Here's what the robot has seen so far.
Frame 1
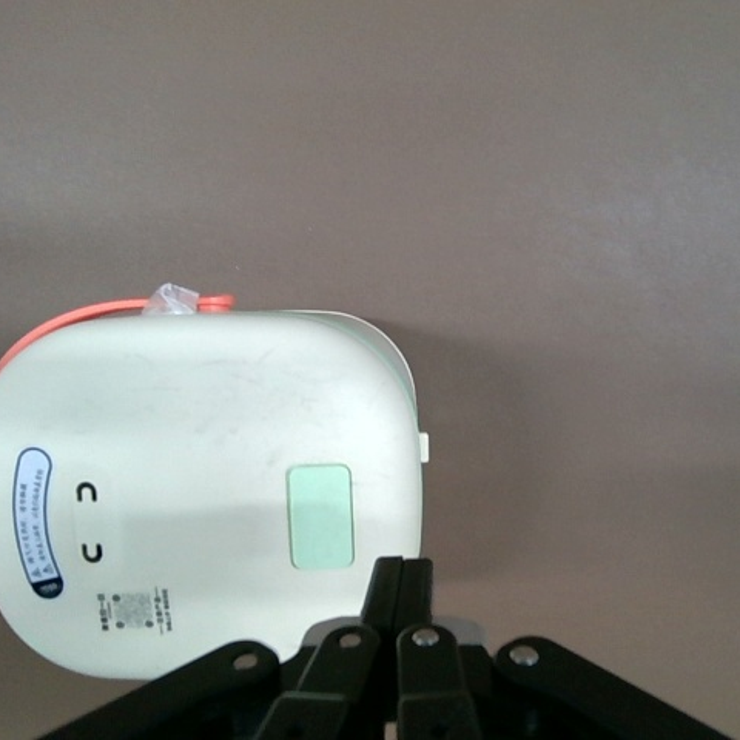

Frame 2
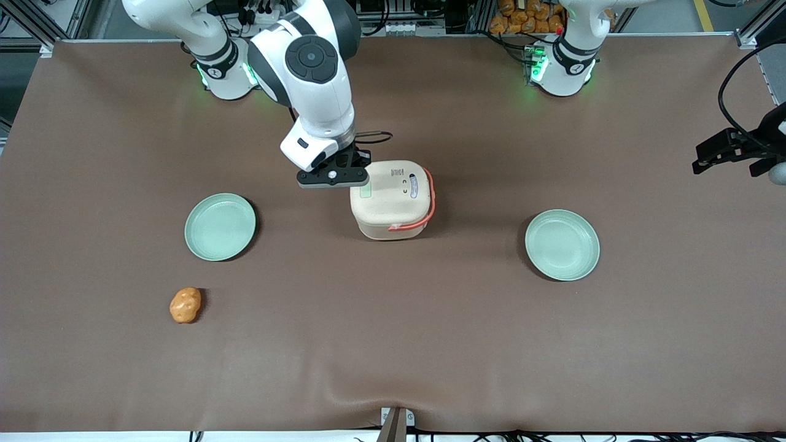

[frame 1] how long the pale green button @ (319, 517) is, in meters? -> 0.045 m.
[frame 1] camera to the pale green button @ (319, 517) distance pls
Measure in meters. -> 0.241 m.
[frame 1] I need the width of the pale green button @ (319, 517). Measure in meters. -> 0.025 m.
